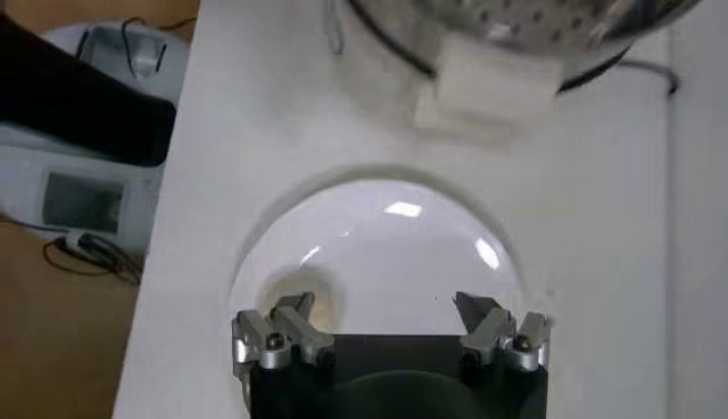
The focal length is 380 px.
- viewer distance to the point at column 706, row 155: 44.3 cm.
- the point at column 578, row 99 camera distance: 47.2 cm.
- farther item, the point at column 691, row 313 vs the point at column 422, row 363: The point at column 691, row 313.
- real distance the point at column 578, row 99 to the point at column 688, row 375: 34.2 cm.
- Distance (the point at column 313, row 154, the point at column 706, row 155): 46.2 cm.
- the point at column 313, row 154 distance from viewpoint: 41.9 cm.
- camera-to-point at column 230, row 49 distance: 42.5 cm.
